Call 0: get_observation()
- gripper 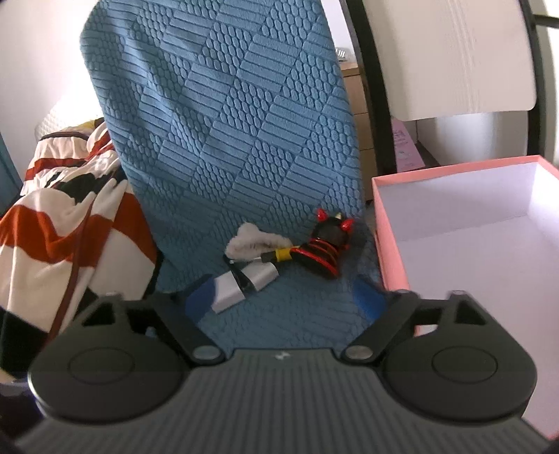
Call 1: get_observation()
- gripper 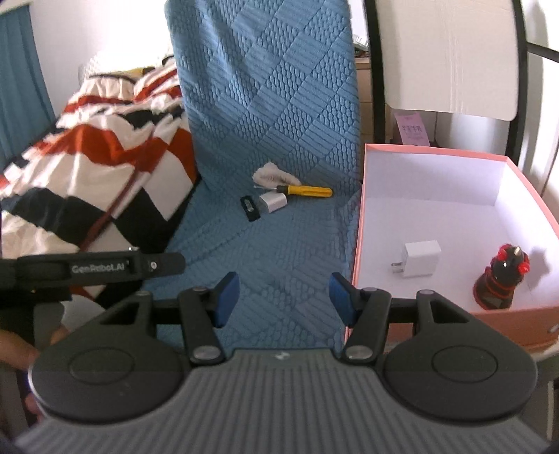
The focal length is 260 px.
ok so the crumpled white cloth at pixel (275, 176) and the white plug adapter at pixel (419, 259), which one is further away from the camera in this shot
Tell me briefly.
The crumpled white cloth is more distant.

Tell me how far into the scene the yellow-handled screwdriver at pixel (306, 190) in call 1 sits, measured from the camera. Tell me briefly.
Its depth is about 51.8 centimetres.

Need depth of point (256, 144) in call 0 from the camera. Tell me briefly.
Its depth is about 33.1 centimetres.

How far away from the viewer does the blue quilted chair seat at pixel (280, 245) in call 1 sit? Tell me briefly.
Around 44.3 centimetres.

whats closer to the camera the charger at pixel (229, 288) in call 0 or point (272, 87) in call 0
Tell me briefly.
Point (272, 87) in call 0 is closer.

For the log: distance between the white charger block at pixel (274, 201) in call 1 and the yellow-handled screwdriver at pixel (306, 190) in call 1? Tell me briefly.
approx 6.9 centimetres

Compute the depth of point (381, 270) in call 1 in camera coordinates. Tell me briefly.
Roughly 35.7 centimetres from the viewpoint.

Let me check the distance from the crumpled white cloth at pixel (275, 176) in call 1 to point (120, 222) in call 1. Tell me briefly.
Roughly 31.2 centimetres in a straight line.

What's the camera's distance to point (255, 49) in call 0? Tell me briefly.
Estimated at 26.5 centimetres.

